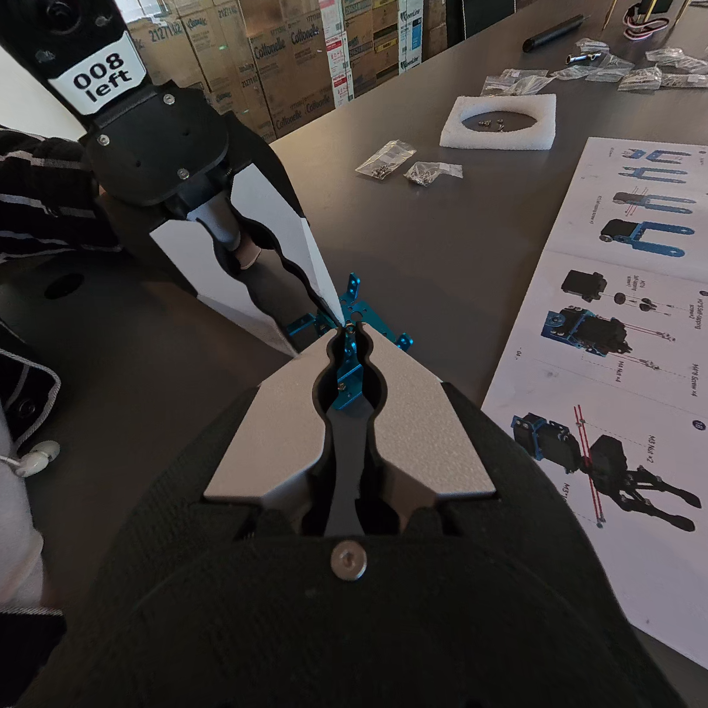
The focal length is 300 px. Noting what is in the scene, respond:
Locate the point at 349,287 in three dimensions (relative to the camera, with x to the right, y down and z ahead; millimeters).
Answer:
(-3, -44, 197)

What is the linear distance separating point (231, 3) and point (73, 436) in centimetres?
289.3

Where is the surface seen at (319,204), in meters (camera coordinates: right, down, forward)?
(-0.036, -0.156, 0.310)

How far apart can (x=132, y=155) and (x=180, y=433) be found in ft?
0.508

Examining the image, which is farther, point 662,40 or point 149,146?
point 662,40

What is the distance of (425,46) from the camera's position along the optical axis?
121.32 inches

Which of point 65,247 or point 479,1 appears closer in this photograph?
point 65,247

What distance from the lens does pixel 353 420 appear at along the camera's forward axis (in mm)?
174

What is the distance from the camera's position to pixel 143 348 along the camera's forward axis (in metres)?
0.226

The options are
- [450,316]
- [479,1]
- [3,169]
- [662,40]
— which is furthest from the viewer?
[479,1]

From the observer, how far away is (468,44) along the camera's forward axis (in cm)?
56.7

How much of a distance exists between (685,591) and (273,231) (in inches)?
9.54

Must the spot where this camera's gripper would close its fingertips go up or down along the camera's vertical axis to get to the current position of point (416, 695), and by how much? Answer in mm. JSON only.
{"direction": "down", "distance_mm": 56}

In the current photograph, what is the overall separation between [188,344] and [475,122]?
42.2 cm

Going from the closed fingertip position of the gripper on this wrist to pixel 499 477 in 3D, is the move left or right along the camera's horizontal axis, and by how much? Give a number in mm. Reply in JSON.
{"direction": "right", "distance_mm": 35}

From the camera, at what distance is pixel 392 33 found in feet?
9.099

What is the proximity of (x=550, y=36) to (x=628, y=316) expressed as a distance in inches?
24.45

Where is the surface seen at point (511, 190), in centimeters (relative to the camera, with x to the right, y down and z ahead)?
(15.0, -15.5, 28.3)

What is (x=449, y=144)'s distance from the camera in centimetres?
34.2

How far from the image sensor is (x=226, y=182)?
16.8 cm

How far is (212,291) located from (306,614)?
5.89 inches

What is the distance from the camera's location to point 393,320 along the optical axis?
0.696 feet

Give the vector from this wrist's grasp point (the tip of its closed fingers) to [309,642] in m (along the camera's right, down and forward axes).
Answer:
(-0.005, 0.054, -0.111)

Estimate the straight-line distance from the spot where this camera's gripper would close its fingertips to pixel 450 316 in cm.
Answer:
8.9

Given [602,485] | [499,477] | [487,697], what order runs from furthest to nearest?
1. [602,485]
2. [499,477]
3. [487,697]

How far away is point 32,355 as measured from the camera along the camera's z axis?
0.208 m

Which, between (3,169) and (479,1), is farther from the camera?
(479,1)
